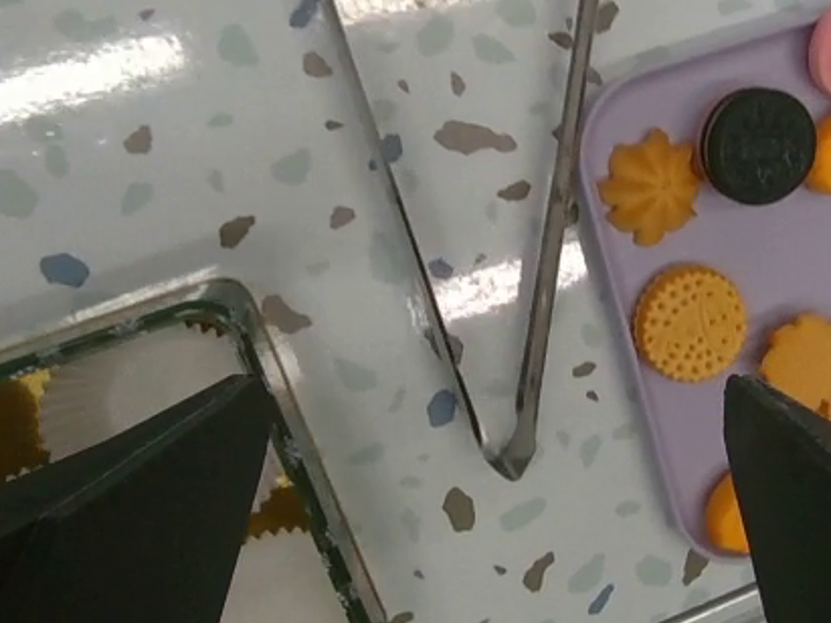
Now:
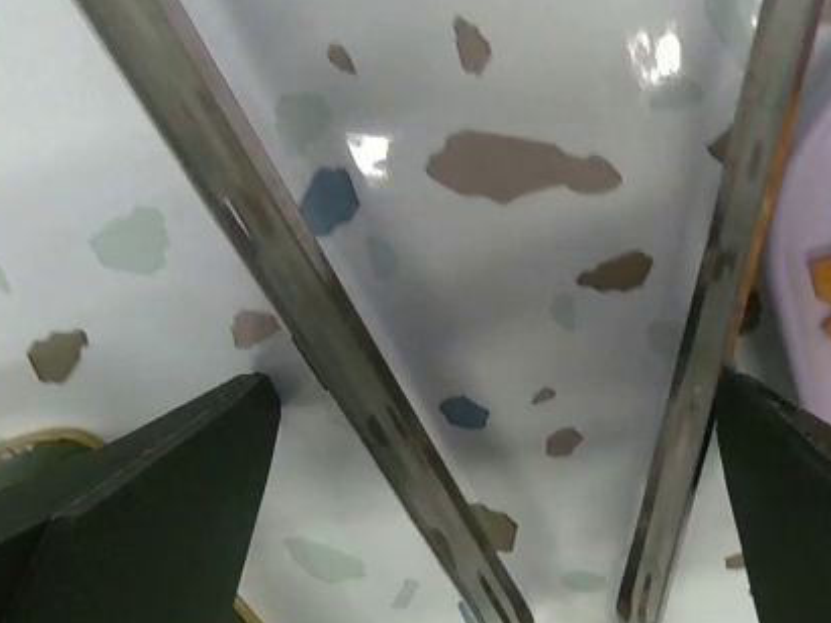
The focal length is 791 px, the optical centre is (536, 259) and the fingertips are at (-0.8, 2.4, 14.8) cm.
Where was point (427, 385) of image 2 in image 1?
[427, 251]
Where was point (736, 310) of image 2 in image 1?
[566, 212]
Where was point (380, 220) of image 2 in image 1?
[412, 160]
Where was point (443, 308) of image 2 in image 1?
[436, 208]
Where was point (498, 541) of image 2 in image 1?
[456, 356]
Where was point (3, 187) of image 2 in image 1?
[237, 137]
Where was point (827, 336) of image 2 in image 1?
[609, 222]
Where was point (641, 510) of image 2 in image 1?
[528, 334]
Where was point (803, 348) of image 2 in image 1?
[599, 226]
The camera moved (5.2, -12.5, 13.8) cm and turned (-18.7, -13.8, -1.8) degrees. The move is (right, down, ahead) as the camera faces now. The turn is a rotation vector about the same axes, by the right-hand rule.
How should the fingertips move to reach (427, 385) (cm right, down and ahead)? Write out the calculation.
In image 1: (427, 251)
Lens distortion: small
With the camera's turn undone = (427, 251) rotated by (18.7, 13.8, 1.8) degrees = (624, -19)
Disparity in y = -19 − 385 = -404 px
Pixels from centre = -19 − 259 = -278 px
Depth = (focal length × move down − pixels from centre × move ahead) / disparity = (791 × (-12.5) − (-278) × 13.8) / (-404) = (-9887.5 − (-3836.4)) / (-404) = -6051.1 / (-404) = 15.0 cm
Right of the camera = (x − centre x) × depth / focal length = (427 − 536) × 15.0 / 791 = -2.1 cm
Down from the camera = (y − centre y) × depth / focal length = (385 − 259) × 15.0 / 791 = 2.4 cm
From the fingertips = (right, down, depth) − fingertips = (-2.1, 2.4, 15.0) − (-0.8, 2.4, 14.8) = (-1.3, 0.0, 0.2) cm
Between the fingers? yes
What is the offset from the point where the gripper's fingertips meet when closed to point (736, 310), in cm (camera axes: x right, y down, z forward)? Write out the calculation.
In image 1: (566, 212)
Lens distortion: small
With the camera's turn undone = (566, 212) rotated by (18.7, 13.8, 1.8) degrees = (781, -67)
Disparity in y = -67 − 310 = -377 px
Pixels from centre = -67 − 259 = -326 px
Depth = (focal length × move down − pixels from centre × move ahead) / disparity = (791 × (-12.5) − (-326) × 13.8) / (-377) = (-9887.5 − (-4498.8)) / (-377) = -5388.7 / (-377) = 14.3 cm
Right of the camera = (x − centre x) × depth / focal length = (736 − 536) × 14.3 / 791 = 3.6 cm
Down from the camera = (y − centre y) × depth / focal length = (310 − 259) × 14.3 / 791 = 0.9 cm
From the fingertips = (right, down, depth) − fingertips = (3.6, 0.9, 14.3) − (-0.8, 2.4, 14.8) = (4.4, -1.5, -0.5) cm
Between the fingers? maybe
